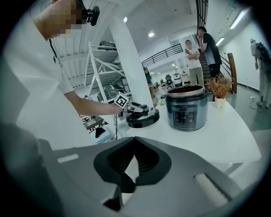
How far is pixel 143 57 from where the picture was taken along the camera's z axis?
576.2 cm

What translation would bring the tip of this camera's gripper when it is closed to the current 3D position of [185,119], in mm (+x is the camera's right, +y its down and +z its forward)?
(230, 6, 142)

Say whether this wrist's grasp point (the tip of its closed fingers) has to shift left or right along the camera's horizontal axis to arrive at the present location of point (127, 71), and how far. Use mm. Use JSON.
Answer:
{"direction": "left", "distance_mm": 133}

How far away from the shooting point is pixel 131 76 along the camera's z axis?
94.0cm

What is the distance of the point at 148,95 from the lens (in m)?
1.09

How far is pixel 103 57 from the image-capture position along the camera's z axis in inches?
38.63

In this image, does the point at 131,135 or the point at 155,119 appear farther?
the point at 131,135

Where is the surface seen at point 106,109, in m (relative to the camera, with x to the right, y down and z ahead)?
(-0.190, 0.022, 0.389)

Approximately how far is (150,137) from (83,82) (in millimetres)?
5732

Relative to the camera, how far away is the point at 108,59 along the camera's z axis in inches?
45.32

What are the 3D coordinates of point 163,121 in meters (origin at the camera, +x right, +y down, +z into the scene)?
(0.211, 0.120, 0.458)

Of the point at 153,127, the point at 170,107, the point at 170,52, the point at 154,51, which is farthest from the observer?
the point at 154,51

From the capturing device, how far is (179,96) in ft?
0.82

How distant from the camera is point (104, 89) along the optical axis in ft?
3.06

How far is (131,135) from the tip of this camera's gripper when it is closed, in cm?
37.5

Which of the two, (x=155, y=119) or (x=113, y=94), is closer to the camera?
(x=155, y=119)

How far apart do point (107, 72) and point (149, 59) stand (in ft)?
21.74

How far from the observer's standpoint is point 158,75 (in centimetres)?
640.8

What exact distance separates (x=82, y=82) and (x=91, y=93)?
12.301 feet

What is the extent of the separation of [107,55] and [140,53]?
21.617 ft

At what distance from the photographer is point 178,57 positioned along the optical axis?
159.03 inches

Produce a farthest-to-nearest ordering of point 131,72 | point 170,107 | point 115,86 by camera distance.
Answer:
point 115,86, point 131,72, point 170,107

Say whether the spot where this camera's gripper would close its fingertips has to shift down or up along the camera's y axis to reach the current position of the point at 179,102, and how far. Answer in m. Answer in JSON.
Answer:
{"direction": "up", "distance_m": 0.067}

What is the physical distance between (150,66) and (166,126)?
715.2 cm

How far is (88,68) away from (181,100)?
1.69 m

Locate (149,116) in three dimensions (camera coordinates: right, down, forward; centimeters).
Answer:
(7.9, 6.2, 36.4)

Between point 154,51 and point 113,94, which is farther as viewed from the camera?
point 154,51
